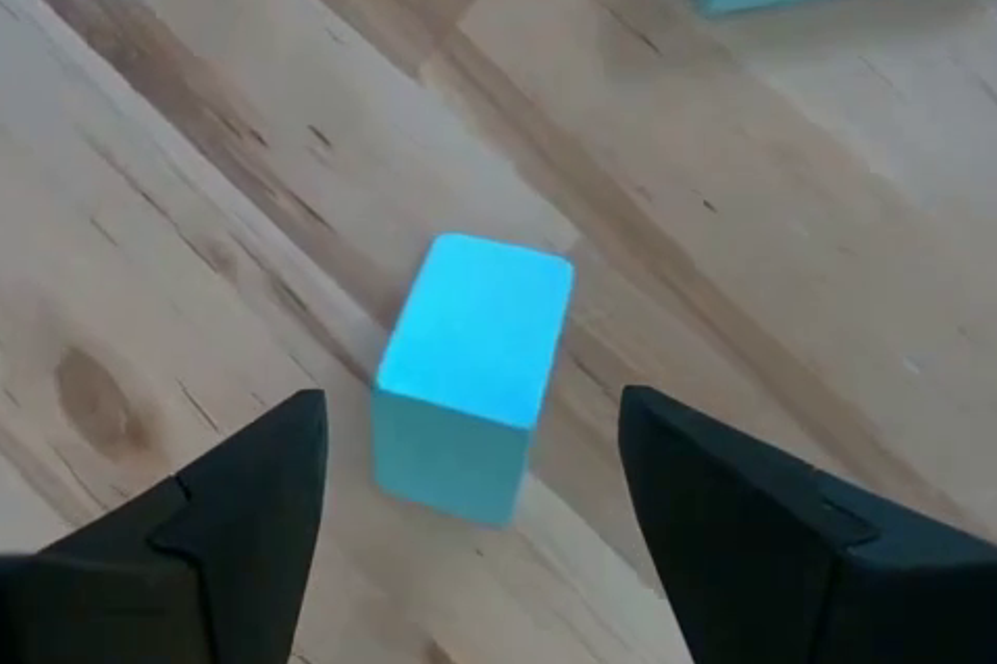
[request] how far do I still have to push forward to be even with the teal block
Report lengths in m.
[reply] About 0.015 metres.
